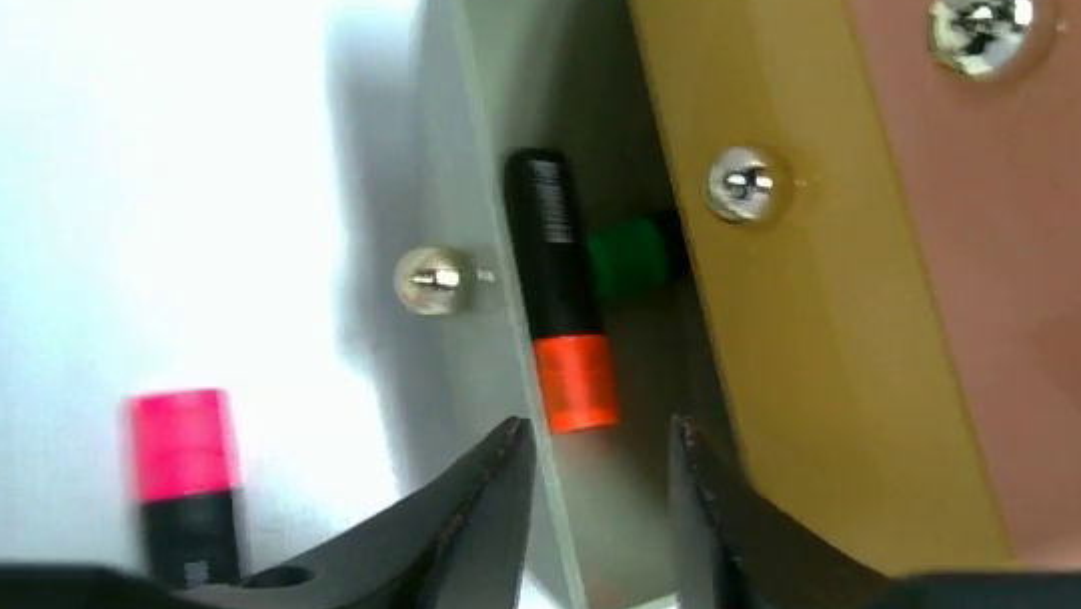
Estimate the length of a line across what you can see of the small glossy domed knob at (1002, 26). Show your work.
Real span ≈ 2.2 cm
Endpoints: (929, 26), (1053, 26)
Apparent span = 1053 - 929 = 124 px
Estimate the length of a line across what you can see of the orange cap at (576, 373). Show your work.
Real span ≈ 3.2 cm
Endpoints: (570, 336), (585, 429)
Apparent span = sqrt((585 - 570)^2 + (429 - 336)^2) = 94 px
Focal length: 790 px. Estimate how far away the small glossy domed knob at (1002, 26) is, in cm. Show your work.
Distance = focal length * real span / apparent span = 790 * 2.2 / 124 = 14.0 cm
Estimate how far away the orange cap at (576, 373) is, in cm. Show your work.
Distance = focal length * real span / apparent span = 790 * 3.2 / 94 = 26.9 cm
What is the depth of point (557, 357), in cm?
27.1
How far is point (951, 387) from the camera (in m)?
0.17
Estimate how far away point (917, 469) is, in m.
0.18
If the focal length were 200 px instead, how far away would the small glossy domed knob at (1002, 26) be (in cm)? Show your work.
Distance = focal length * real span / apparent span = 200 * 2.2 / 124 = 3.5 cm
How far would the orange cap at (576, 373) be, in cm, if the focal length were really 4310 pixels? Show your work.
Distance = focal length * real span / apparent span = 4310 * 3.2 / 94 = 146.7 cm
